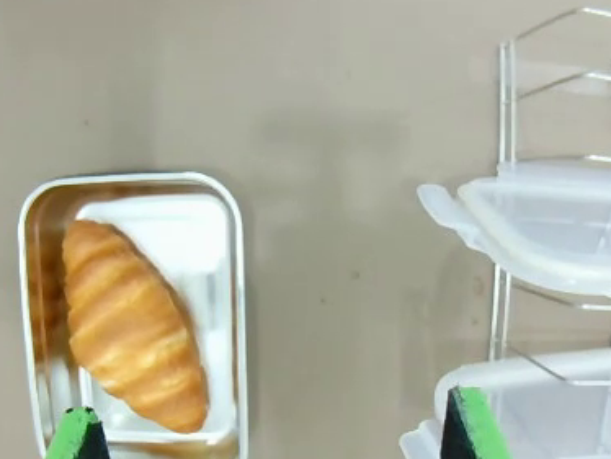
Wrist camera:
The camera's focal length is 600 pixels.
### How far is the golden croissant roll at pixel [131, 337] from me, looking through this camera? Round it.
about 33 centimetres

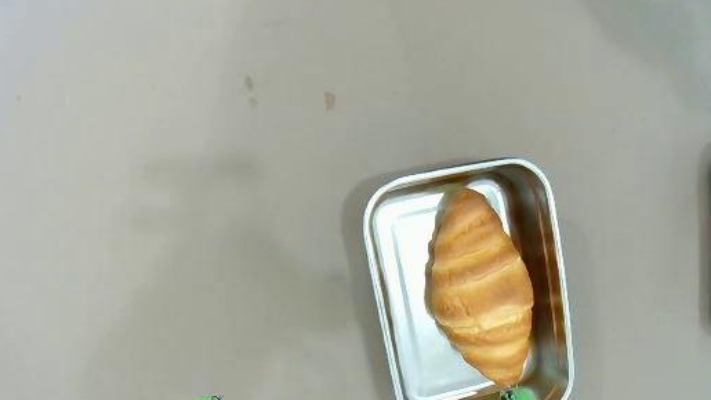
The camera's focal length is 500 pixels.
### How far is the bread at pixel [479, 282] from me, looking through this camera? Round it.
about 32 centimetres

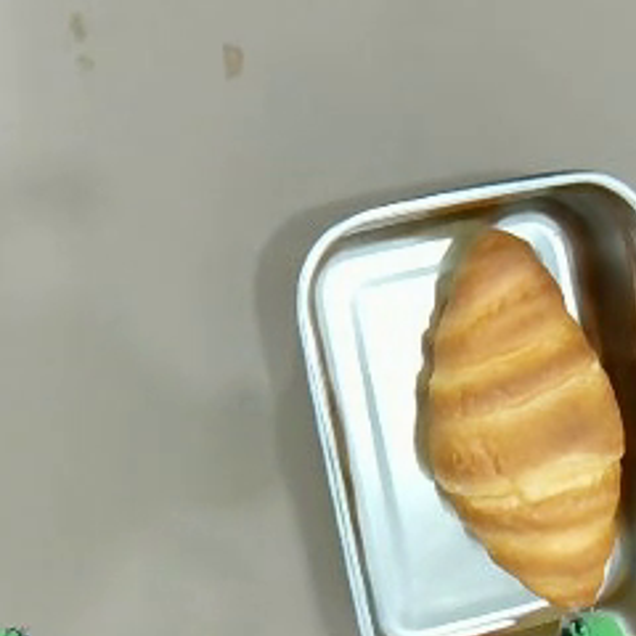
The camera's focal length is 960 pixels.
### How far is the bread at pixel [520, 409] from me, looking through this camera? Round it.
about 32 centimetres

